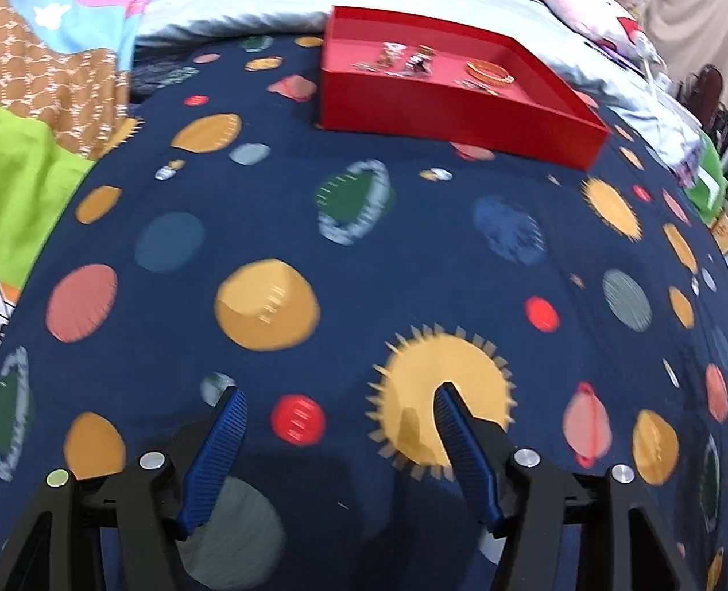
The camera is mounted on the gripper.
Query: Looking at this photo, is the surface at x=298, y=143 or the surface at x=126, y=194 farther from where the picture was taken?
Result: The surface at x=298, y=143.
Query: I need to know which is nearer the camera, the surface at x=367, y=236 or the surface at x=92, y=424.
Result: The surface at x=92, y=424.
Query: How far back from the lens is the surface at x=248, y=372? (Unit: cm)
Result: 14.2 cm.
